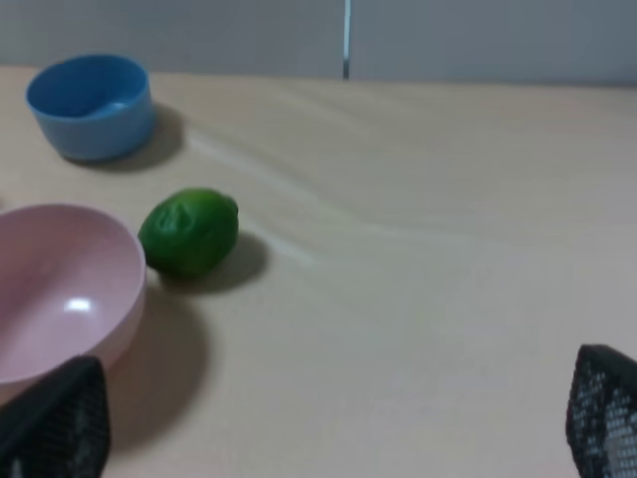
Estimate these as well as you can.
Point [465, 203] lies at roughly 56.4 cm from the camera.
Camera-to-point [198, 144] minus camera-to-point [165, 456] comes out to 21.7 cm.
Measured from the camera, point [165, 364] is 44.7 cm away.
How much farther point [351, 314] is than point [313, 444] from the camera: 7.2 cm.
